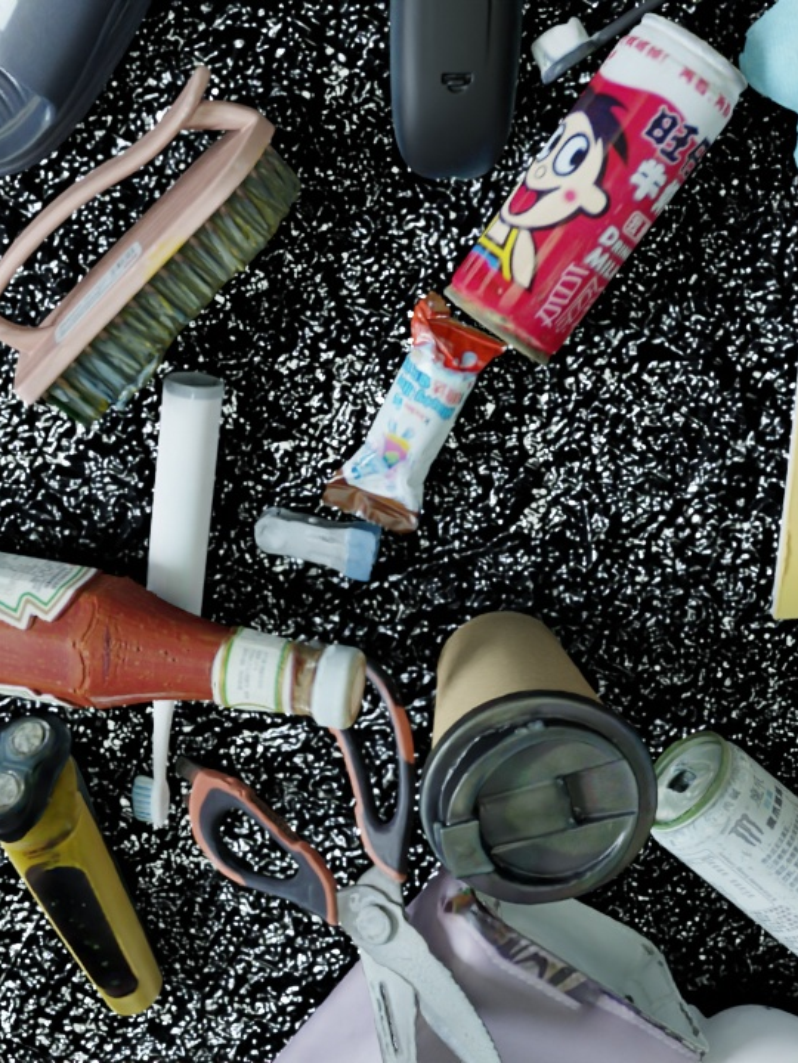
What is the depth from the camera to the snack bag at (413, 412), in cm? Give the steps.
Edge pixels: (462, 322), (364, 518)
Actual size parallel to the image plane ~ 9.5 cm
Apparent size = sqrt((462 - 364)**2 + (518 - 322)**2) = 219 px
Focal length ~ 1360 px
Distance = focal length * actual size / apparent size = 1360 * 9.5 / 219 = 59.0 cm
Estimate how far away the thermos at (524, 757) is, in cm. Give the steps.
Edge pixels: (525, 614), (525, 904)
Actual size parallel to the image plane ~ 12.3 cm
Apparent size = 904 - 614 = 290 px
Distance = focal length * actual size / apparent size = 1360 * 12.3 / 290 = 57.7 cm
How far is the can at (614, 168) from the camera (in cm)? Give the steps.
Edge pixels: (702, 39), (491, 332)
Actual size parallel to the image plane ~ 14.5 cm
Apparent size = sqrt((702 - 491)**2 + (332 - 39)**2) = 361 px
Distance = focal length * actual size / apparent size = 1360 * 14.5 / 361 = 54.6 cm
